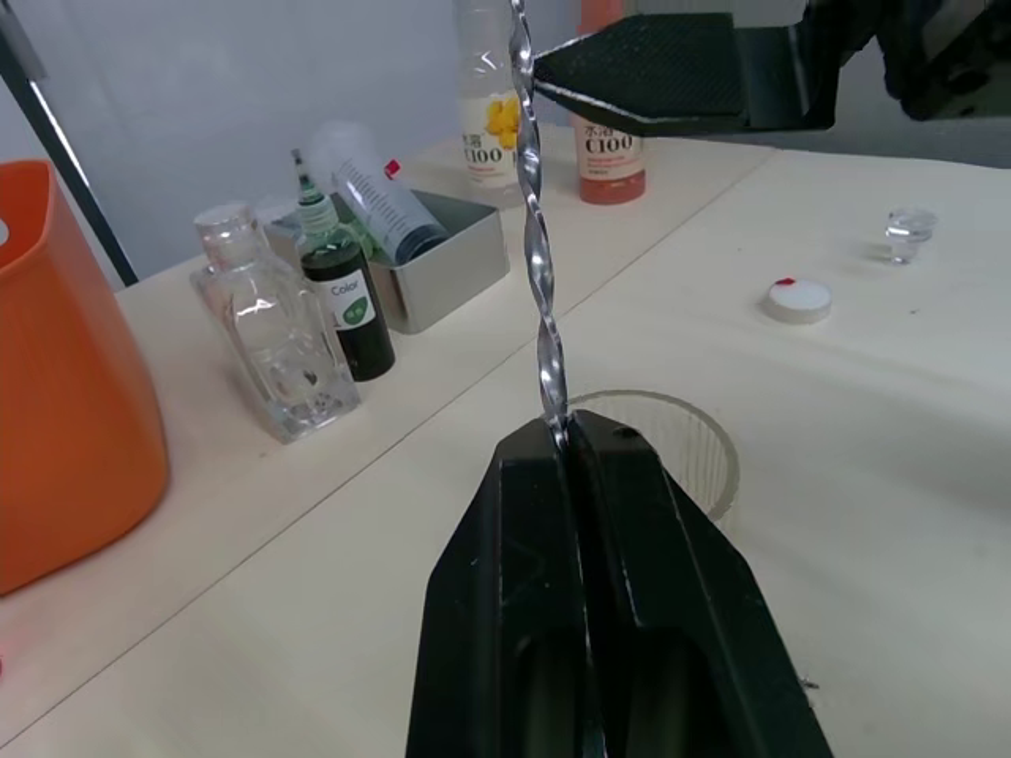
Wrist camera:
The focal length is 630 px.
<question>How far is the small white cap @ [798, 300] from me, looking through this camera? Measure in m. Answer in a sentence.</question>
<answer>In this image, the depth of the small white cap @ [798, 300] is roughly 0.391 metres.</answer>
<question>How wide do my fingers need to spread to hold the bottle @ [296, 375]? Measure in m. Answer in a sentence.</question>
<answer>For the bottle @ [296, 375], the width is 0.051 metres.</answer>
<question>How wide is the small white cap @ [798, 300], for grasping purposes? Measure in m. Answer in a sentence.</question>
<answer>The real width of the small white cap @ [798, 300] is roughly 0.037 metres.</answer>
